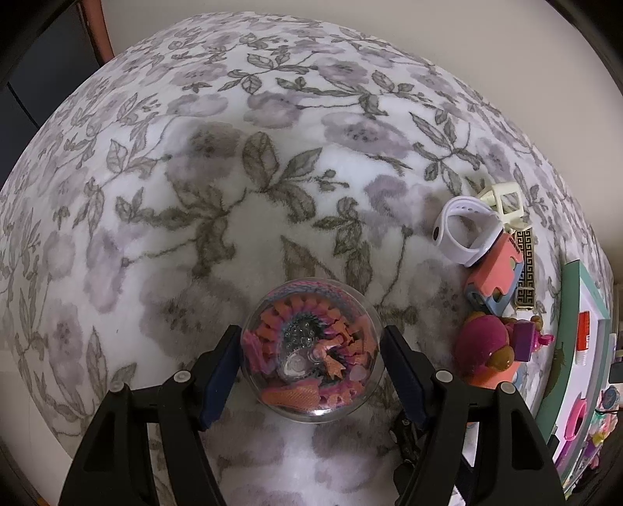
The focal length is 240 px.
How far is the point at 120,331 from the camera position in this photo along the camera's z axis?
118 millimetres

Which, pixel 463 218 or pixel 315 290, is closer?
pixel 315 290

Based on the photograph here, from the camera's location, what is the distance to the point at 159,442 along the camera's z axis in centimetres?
10.2

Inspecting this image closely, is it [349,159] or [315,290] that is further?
[349,159]

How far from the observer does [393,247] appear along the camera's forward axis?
15.2 centimetres

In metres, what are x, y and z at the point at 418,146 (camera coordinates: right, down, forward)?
(0.098, -0.109, 0.181)

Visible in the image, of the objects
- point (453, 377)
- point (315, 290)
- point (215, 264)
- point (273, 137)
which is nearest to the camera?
point (453, 377)

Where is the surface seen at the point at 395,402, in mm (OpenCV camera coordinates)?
(53, 84, 126)

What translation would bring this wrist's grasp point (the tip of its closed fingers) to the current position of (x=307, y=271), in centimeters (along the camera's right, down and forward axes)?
(-0.1, -3.3, 1.1)

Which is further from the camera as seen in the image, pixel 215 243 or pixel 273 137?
pixel 273 137

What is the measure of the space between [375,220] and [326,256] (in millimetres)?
44

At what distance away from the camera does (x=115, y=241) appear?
132 millimetres

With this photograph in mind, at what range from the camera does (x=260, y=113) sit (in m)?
0.17

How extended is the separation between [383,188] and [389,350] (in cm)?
11.6

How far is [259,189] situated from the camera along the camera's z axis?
15.2 centimetres

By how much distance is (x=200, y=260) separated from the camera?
13.6 cm

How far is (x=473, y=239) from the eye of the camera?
0.16 metres

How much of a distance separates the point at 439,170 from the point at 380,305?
0.13m

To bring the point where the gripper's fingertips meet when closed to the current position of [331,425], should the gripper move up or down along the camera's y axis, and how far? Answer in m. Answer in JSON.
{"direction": "down", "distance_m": 0.059}

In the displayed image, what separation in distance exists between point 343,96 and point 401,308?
0.20 m

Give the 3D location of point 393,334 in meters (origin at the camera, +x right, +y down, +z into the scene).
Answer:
(0.038, 0.030, 0.101)

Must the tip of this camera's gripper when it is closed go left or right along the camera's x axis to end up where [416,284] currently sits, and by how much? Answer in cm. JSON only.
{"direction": "right", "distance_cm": 7.0}

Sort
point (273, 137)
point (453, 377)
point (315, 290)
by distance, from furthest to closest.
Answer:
point (273, 137) > point (315, 290) > point (453, 377)

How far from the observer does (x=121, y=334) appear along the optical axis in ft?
0.39

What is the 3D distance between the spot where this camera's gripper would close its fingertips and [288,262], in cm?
4.2

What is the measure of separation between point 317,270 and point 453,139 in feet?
0.67

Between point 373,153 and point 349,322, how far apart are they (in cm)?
13.5
